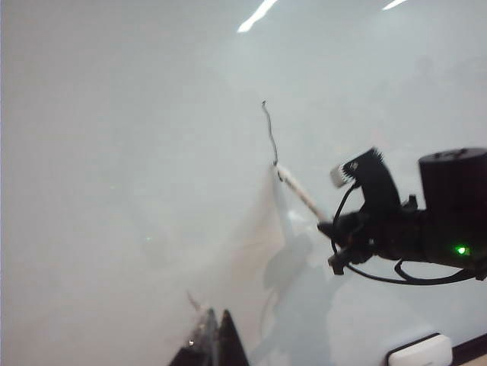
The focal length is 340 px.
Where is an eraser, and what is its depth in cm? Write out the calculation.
Position in the image: (420, 352)
Edge pixels: (393, 349), (452, 349)
Size in the image = 452 − 393 = 59 px
Real size ≈ 11.4 cm
Distance from the camera = focal length × real size / size in the image = 340 × 11.4 / 59 = 65.7 cm
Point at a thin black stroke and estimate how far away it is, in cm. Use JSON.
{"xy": [270, 131], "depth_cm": 53.3}
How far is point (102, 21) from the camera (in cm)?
45.6
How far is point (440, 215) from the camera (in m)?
0.33
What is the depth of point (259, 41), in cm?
51.1
